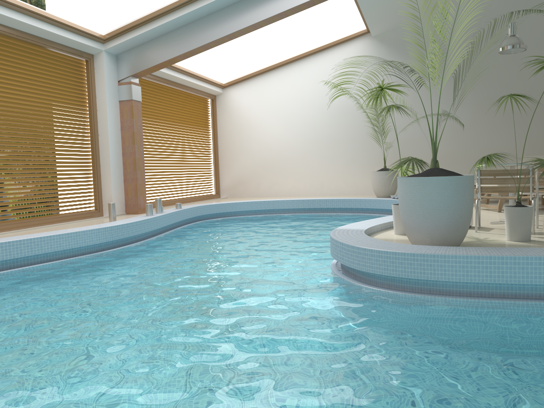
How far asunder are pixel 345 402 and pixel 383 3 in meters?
9.84

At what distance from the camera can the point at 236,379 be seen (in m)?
2.28

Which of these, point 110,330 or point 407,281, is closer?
point 110,330

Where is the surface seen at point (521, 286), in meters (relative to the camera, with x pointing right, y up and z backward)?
(1.83, -0.61, -3.45)

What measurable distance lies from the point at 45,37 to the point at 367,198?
6717 millimetres

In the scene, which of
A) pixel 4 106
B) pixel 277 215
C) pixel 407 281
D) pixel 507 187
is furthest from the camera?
pixel 277 215

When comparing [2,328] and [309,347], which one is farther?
[2,328]

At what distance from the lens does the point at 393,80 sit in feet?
40.0

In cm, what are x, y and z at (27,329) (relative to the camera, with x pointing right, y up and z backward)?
(-163, -84, -315)

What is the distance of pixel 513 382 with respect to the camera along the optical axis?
7.03 ft

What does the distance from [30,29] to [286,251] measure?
523 cm

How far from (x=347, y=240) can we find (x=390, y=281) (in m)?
0.63

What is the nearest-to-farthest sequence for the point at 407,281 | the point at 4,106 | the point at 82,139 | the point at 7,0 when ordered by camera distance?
the point at 407,281
the point at 7,0
the point at 4,106
the point at 82,139

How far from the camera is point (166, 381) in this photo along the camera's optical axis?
2.29 metres

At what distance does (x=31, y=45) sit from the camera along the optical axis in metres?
7.64

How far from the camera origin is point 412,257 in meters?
3.63

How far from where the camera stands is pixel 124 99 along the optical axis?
9.01 meters

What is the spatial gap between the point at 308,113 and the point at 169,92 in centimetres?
378

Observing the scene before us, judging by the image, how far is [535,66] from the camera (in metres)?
11.2

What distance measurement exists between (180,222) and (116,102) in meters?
2.60

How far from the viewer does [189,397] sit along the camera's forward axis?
2.11 metres

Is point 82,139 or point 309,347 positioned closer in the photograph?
point 309,347

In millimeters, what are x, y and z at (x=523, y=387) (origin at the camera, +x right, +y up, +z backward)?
(1120, -815, -2098)
